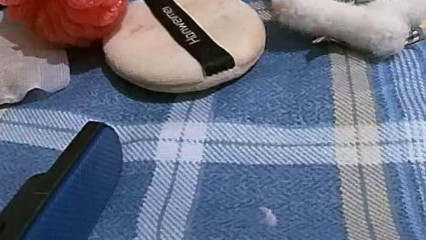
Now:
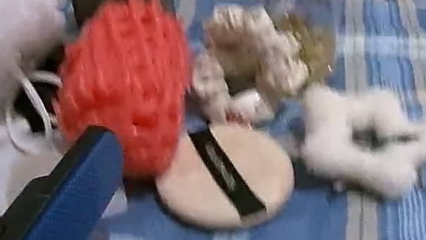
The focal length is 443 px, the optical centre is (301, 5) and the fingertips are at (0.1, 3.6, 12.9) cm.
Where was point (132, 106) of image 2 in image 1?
out of view
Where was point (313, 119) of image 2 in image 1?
out of view
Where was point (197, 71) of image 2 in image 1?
out of view
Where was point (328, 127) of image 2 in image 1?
out of view
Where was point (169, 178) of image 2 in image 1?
[118, 38]
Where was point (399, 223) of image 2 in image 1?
[394, 81]
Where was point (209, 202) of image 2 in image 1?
[167, 61]
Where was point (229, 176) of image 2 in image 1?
[190, 32]
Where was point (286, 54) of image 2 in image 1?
out of view
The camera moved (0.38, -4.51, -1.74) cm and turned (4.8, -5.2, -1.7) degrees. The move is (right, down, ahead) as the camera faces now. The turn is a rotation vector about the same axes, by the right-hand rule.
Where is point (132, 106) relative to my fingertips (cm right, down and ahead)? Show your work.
Match in image 1: out of view, so can't triangulate
Depth ≈ 14.1 cm
Right of the camera ≈ -5.8 cm
Down from the camera ≈ 3.4 cm
From the fingertips = (right, down, depth) - fingertips = (-5.8, 3.4, 14.1) - (0.1, 3.6, 12.9) = (-5.9, -0.2, 1.2) cm
Would closing now pinch that exact spot? no
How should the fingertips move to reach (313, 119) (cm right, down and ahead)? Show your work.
Match in image 1: out of view, so can't triangulate
Depth ≈ 18.1 cm
Right of the camera = (x - centre x) · depth / focal length = (313 - 301) · 18.1 / 443 = 0.5 cm
Down from the camera = (y - centre y) · depth / focal length = (119 - 5) · 18.1 / 443 = 4.7 cm
From the fingertips = (right, down, depth) - fingertips = (0.5, 4.7, 18.1) - (0.1, 3.6, 12.9) = (0.4, 1.1, 5.2) cm
Would closing now pinch that exact spot? no
